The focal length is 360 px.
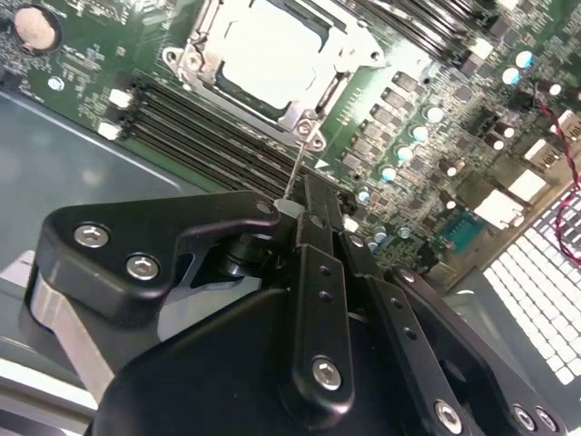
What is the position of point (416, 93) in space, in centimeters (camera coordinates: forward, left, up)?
(20.0, -7.1, 6.9)

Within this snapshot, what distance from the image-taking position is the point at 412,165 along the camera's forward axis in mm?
221

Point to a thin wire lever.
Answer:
(294,173)

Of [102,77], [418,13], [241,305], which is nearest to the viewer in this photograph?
[241,305]

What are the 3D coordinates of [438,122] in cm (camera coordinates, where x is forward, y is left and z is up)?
(20.8, -8.7, 5.5)

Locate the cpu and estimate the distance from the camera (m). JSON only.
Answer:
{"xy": [272, 44], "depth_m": 0.185}

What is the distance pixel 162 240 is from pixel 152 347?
0.081ft

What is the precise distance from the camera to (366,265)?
0.113 m

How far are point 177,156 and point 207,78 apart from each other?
52 millimetres

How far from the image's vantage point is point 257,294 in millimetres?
86

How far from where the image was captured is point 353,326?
0.293 ft

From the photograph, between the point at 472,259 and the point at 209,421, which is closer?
the point at 209,421

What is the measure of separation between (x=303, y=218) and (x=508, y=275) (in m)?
0.140

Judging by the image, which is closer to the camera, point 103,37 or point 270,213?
point 270,213

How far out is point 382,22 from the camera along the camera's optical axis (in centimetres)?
18.5

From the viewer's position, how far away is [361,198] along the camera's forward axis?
224mm

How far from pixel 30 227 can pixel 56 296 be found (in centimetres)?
24.6

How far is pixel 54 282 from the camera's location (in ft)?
0.221

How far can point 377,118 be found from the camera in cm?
20.3
